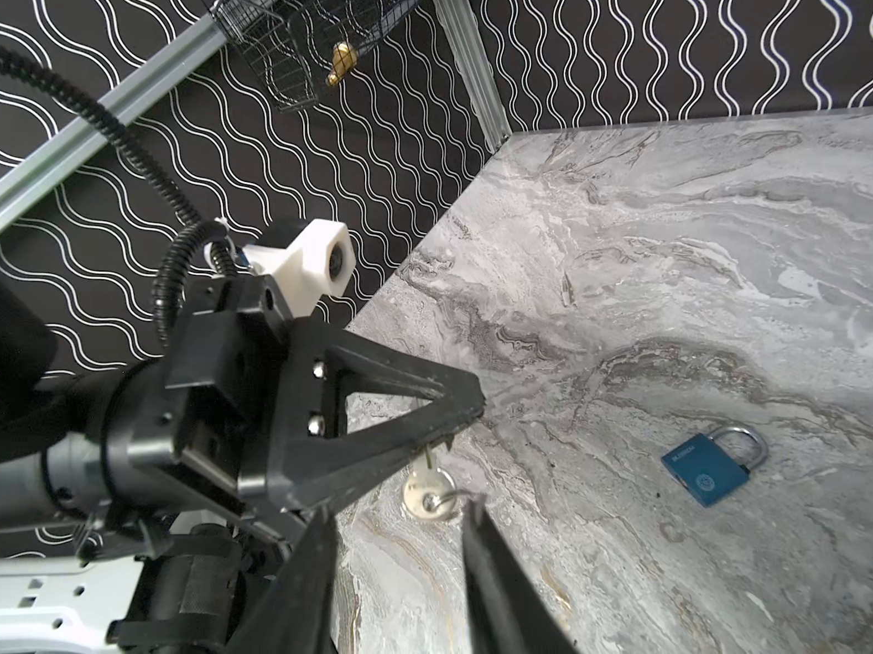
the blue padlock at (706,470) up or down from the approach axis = down
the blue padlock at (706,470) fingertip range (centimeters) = 28
